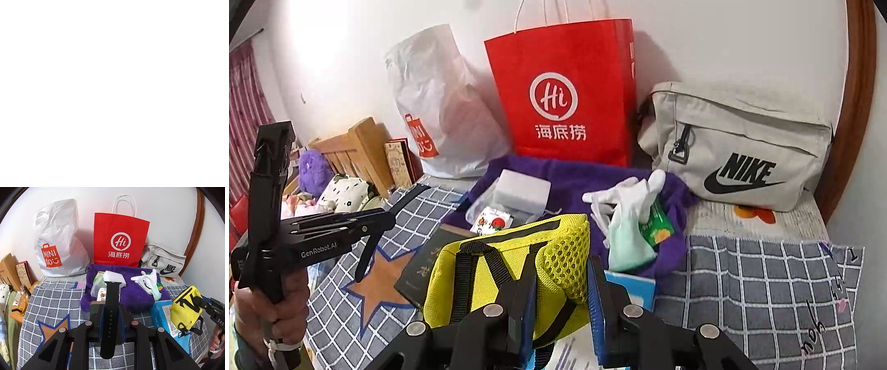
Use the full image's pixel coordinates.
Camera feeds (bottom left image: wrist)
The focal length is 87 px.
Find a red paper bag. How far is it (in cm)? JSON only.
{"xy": [119, 240], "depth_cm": 32.6}
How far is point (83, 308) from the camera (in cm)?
25.8
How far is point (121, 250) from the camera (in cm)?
36.1
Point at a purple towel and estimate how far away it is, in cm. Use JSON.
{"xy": [135, 294], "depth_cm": 34.2}
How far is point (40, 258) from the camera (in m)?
0.267
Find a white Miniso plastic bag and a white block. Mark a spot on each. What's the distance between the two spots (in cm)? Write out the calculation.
White Miniso plastic bag: pixel (59, 243), depth: about 22.5 cm
White block: pixel (114, 278), depth: about 30.8 cm
Difference across the image: about 21.8 cm
Depth difference = 30.8 - 22.5 = 8.3 cm
Total distance = sqrt(difference across the image^2 + depth difference^2) = sqrt(21.8^2 + 8.3^2) = 23.3 cm
